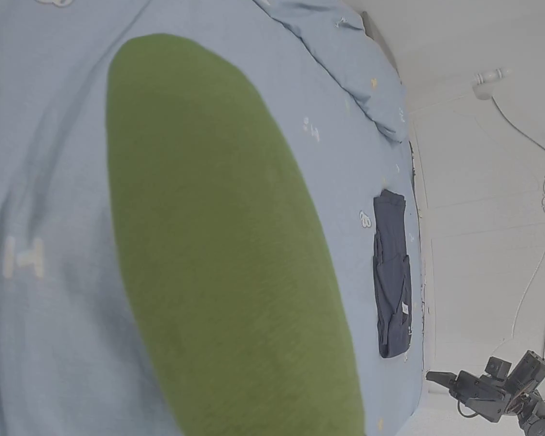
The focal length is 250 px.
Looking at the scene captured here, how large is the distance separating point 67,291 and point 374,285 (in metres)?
0.528

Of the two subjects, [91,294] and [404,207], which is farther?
[404,207]

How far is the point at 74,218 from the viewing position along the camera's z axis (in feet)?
0.531

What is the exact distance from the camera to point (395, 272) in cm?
58.3

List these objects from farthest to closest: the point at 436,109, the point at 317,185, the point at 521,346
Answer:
the point at 436,109
the point at 521,346
the point at 317,185

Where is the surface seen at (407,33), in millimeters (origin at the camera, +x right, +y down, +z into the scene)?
(786, -1168, 1242)

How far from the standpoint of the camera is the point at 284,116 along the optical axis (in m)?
0.379

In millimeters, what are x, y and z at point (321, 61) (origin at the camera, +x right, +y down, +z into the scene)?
(104, -361, 524)

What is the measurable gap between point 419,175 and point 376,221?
634 millimetres

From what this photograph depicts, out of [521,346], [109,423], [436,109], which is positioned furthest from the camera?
[436,109]

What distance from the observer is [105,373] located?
0.148 meters

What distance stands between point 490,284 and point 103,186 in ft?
3.489

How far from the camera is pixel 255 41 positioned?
368 mm

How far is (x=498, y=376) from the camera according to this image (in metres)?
0.245

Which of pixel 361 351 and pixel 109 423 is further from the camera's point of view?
pixel 361 351

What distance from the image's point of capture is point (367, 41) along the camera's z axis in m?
0.649

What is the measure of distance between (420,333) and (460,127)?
913 mm

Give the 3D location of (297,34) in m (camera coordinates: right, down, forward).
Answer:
(0.042, -0.384, 0.464)

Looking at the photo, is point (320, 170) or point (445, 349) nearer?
point (320, 170)

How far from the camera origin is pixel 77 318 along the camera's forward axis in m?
0.147

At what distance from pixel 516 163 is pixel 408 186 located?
469 millimetres

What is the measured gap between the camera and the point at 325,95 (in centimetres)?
50.9

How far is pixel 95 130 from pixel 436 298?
1.056m
